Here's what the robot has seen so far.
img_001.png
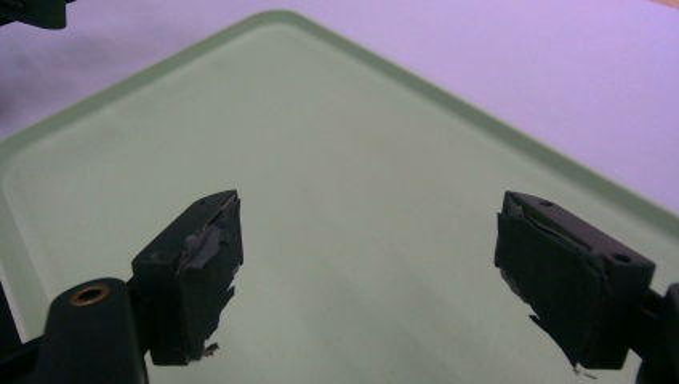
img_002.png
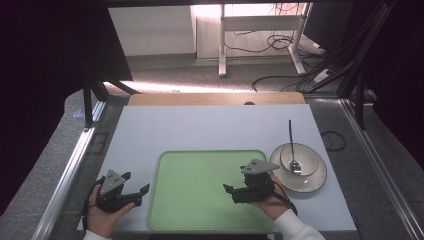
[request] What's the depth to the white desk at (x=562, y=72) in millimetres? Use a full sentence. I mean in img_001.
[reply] The white desk at (x=562, y=72) lies at roughly 259mm from the camera.
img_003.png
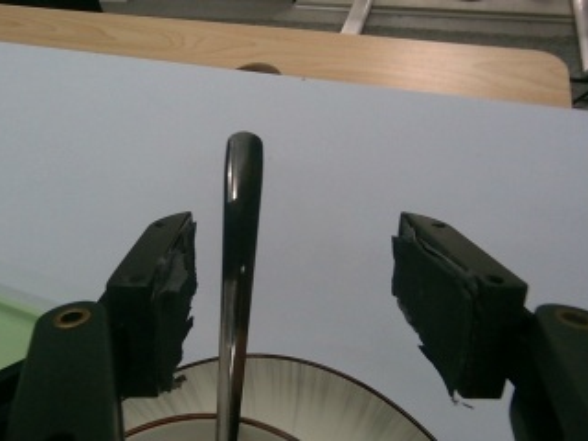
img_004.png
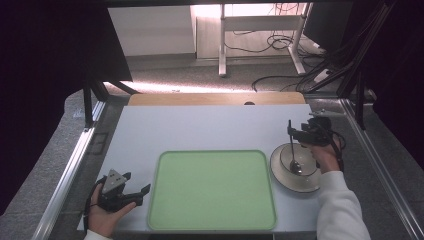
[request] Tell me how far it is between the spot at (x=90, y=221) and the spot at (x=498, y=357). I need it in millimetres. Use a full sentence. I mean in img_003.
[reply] The Euclidean distance from the spot at (x=90, y=221) to the spot at (x=498, y=357) measures 243mm.
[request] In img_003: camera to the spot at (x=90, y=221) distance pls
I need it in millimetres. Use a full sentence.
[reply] The distance between the lens and the spot at (x=90, y=221) is 248mm.
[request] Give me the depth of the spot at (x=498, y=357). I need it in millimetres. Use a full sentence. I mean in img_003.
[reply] The distance from the camera to the spot at (x=498, y=357) is 75mm.
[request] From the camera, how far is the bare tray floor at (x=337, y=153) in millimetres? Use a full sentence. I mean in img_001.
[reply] The bare tray floor at (x=337, y=153) lies at roughly 225mm from the camera.
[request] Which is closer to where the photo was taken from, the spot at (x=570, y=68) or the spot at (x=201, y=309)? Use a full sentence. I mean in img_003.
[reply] The nearer to the camera, of the spot at (x=570, y=68) and the spot at (x=201, y=309), is the spot at (x=201, y=309).
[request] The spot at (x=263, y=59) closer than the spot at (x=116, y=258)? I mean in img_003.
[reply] No.
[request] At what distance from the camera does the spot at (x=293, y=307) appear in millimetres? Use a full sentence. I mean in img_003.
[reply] Looking through the camera, the spot at (x=293, y=307) is about 213mm away.
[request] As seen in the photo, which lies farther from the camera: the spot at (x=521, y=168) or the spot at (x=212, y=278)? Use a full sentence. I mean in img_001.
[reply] Out of the spot at (x=521, y=168) and the spot at (x=212, y=278), the one further from the camera is the spot at (x=521, y=168).
